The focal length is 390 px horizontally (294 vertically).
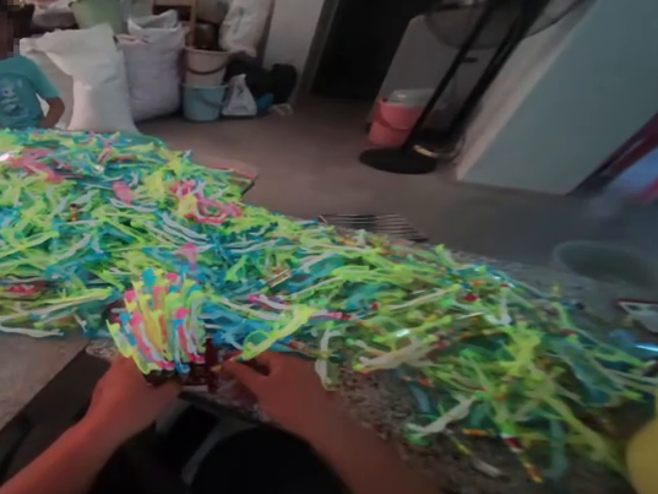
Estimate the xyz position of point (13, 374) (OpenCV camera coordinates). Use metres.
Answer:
(-0.391, 0.221, 0.387)

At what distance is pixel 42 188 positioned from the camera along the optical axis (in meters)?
0.655

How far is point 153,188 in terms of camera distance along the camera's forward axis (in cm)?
75.5

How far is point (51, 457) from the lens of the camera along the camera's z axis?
27.5 centimetres

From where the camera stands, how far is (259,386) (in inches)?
16.31

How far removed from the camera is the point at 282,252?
2.513 ft

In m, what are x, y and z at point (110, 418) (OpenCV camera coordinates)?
(-0.211, 0.237, 0.340)

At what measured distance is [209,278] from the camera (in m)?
0.632

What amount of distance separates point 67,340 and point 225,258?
0.328m

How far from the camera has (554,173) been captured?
2526 mm

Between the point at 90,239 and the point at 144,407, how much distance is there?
0.409m

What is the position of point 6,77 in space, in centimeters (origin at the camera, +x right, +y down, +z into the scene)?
(-117.8, -89.4, 121.5)

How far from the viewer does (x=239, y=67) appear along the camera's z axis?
3112 millimetres

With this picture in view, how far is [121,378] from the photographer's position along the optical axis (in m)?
0.386
